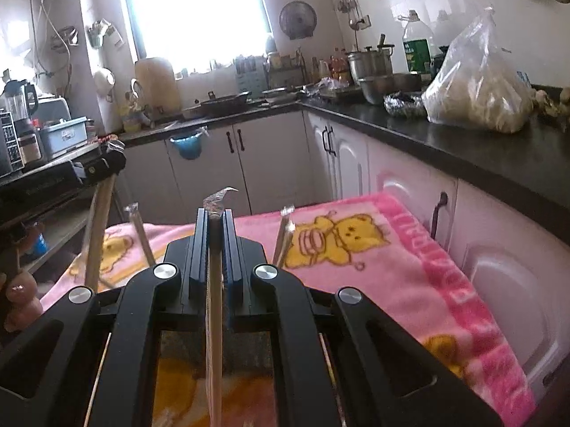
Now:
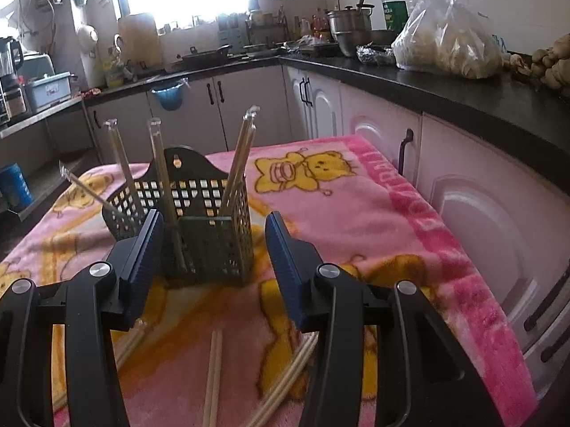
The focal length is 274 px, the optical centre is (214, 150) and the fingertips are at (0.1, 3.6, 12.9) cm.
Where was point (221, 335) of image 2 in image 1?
out of view
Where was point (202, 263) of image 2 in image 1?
[232, 351]
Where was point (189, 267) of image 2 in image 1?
[218, 354]
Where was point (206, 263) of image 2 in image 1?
[236, 350]
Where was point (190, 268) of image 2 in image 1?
[220, 355]
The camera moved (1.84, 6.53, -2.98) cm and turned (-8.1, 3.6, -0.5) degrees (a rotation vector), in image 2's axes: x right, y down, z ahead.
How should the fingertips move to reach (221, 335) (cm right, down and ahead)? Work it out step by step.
Same point in image 1: out of view, so can't triangulate
Estimated depth ≈ 24.1 cm
Right of the camera ≈ 0.8 cm
Down from the camera ≈ 19.6 cm
From the fingertips = (right, down, depth) - fingertips = (0.8, 19.6, 24.1) - (0.1, 3.6, 12.9) = (0.7, 16.0, 11.2) cm
Is that point where the fingertips would close? no
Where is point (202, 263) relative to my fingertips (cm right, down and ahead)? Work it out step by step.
Same point in image 1: (232, 351)
Lens distortion: too large to triangulate
Estimated depth ≈ 31.0 cm
Right of the camera ≈ -1.4 cm
Down from the camera ≈ 13.6 cm
From the fingertips = (right, down, depth) - fingertips = (-1.4, 13.6, 31.0) - (0.1, 3.6, 12.9) = (-1.5, 10.0, 18.1) cm
Is that point where the fingertips would close? no
